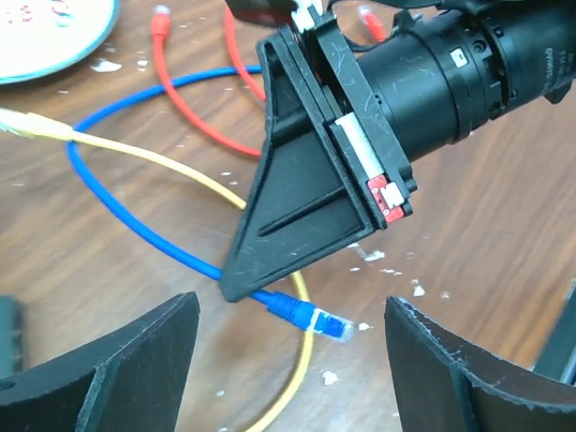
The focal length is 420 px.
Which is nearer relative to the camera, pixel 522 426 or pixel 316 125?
pixel 522 426

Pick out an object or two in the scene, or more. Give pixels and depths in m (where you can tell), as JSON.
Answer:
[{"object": "red cable", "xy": [171, 91]}, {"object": "plug", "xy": [324, 322], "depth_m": 0.202}, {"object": "yellow cable", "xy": [167, 163]}]

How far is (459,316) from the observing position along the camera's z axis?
331 mm

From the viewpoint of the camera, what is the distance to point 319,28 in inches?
6.80

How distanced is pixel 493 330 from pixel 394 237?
0.370 ft

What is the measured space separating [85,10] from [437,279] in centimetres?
38.7

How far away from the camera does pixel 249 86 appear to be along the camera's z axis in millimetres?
397

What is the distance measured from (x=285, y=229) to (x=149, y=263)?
0.15 m

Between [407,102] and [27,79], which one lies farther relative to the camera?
[27,79]

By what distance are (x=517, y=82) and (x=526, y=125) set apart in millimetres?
320

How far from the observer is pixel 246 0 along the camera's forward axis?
0.22 metres

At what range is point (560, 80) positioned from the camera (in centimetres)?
18.8

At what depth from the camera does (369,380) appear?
0.966ft

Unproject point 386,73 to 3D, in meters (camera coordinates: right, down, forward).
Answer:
(0.043, -0.062, 0.182)

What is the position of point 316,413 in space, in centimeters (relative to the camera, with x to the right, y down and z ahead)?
(2.0, 13.5, 27.8)

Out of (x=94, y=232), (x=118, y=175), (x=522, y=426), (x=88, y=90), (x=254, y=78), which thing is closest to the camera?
(x=522, y=426)

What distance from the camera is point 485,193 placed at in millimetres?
396

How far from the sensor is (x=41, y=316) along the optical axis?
276mm
